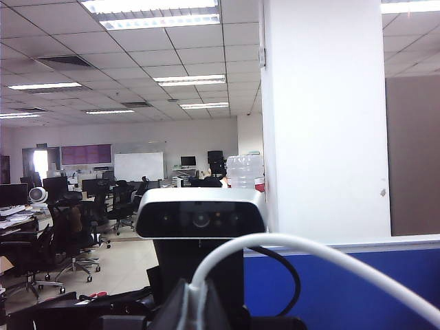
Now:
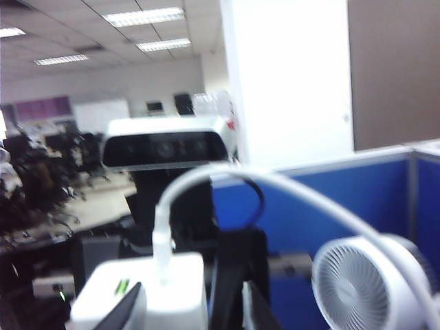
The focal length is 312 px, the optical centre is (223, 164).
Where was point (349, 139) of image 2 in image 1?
[386, 216]
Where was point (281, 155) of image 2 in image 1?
[312, 223]
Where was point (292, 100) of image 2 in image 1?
[326, 169]
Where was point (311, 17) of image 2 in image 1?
[348, 91]
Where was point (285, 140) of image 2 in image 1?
[317, 208]
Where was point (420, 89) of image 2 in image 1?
out of view
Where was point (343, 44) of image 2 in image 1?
[380, 118]
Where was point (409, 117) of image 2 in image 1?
out of view
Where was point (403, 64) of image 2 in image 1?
out of view
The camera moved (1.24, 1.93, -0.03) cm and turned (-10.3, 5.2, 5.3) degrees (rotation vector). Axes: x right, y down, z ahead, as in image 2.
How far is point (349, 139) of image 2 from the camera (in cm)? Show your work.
Match in image 1: (386, 216)
Lens distortion: small
Without the rotation = (386, 216) rotated by (10.3, -5.2, -5.3) degrees = (352, 145)
Parallax in y = 145 − 139 = 6 px, too small to triangulate
Depth by eye ≈ 165.3 cm
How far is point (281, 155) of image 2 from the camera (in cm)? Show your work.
Match in image 1: (312, 223)
Lens distortion: small
Without the rotation = (312, 223) rotated by (10.3, -5.2, -5.3) degrees = (283, 159)
Parallax in y = 159 − 155 = 4 px, too small to triangulate
Depth by eye ≈ 162.8 cm
